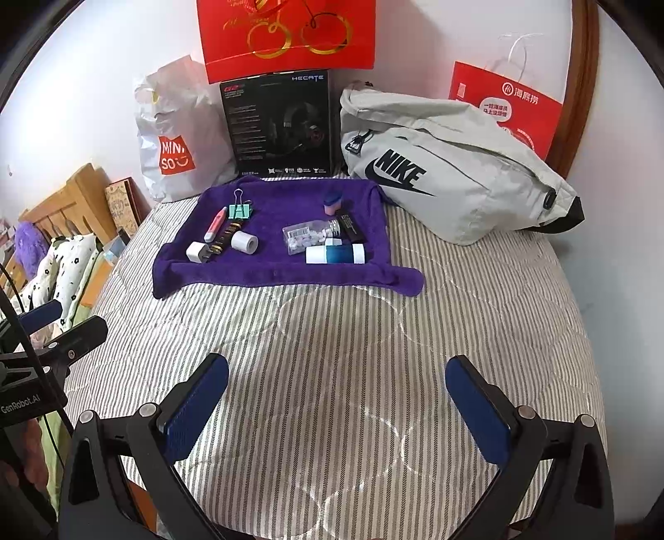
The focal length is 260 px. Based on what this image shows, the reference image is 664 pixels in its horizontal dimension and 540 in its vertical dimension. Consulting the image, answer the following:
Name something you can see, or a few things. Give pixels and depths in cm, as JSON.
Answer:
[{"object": "purple towel", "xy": [286, 208], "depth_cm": 43.8}]

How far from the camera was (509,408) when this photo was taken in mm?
65

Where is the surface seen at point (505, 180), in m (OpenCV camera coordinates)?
(0.222, -0.135, 0.266)

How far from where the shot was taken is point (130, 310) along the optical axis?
321 millimetres

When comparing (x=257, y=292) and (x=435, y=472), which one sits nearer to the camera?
(x=435, y=472)

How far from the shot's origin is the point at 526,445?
0.157 ft

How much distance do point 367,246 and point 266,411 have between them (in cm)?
26.6

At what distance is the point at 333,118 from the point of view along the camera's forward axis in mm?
421

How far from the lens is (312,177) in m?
0.514

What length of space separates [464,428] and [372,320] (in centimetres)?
17.3

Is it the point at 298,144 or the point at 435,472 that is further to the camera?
the point at 298,144

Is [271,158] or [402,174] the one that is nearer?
[402,174]

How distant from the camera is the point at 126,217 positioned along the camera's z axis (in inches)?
25.95

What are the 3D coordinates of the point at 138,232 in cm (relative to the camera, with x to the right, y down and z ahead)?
(-44.9, -11.4, 44.1)

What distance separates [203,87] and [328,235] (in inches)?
16.20

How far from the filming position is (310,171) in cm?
50.0

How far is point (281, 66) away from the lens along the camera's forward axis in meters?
0.316

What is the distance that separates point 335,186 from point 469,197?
0.234 m
